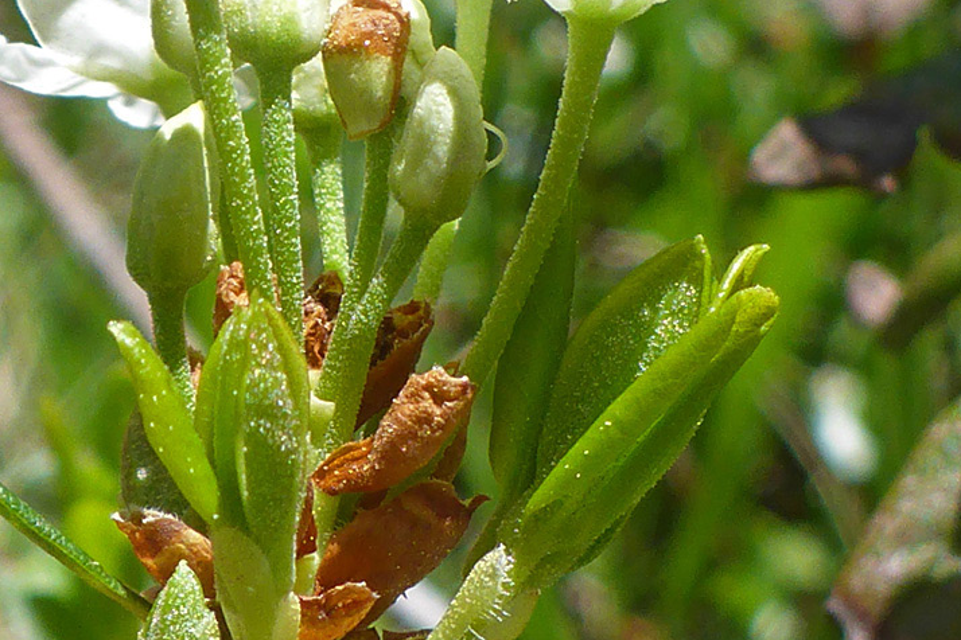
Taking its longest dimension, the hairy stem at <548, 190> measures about 13 millimetres.
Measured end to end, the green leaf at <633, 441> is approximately 12 millimetres.
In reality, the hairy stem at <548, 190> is 1 millimetre wide.
